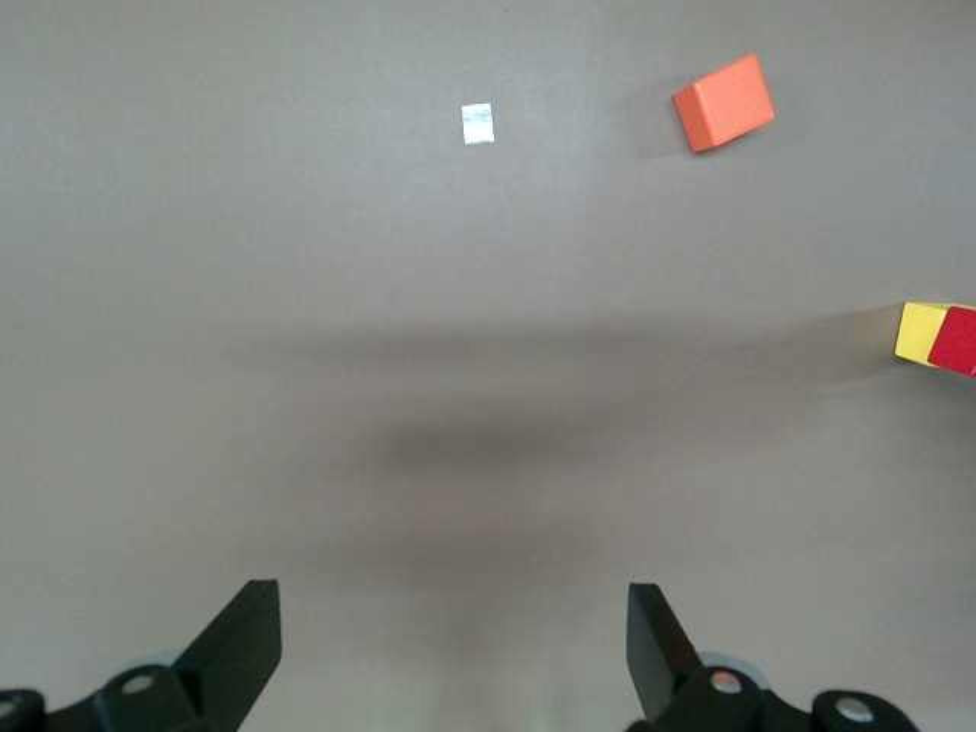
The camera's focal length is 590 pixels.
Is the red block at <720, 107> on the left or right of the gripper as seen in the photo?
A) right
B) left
A) right
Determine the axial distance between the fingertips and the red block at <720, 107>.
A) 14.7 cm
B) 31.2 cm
B) 31.2 cm
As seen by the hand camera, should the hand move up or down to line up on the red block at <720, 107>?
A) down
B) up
B) up
